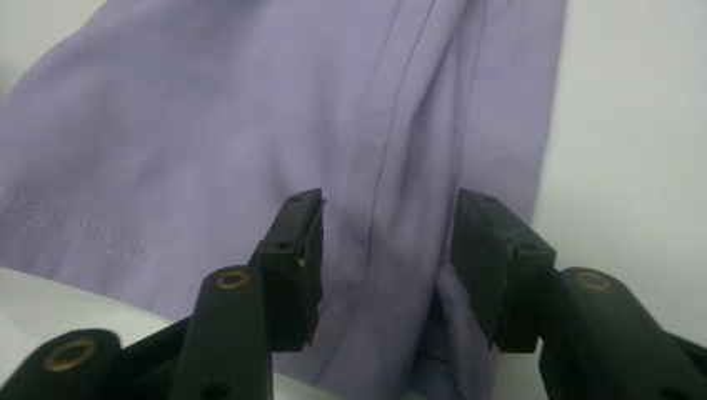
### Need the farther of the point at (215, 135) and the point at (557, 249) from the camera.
the point at (215, 135)

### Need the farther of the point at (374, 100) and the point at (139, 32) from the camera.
the point at (139, 32)

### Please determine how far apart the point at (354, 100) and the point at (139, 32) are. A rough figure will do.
11 centimetres

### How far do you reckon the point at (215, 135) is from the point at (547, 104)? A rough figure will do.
13 centimetres

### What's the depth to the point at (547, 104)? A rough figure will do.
14 centimetres

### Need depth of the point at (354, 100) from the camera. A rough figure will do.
13 centimetres

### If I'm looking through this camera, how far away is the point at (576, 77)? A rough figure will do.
15 centimetres

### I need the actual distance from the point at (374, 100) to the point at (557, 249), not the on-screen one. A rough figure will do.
8 centimetres

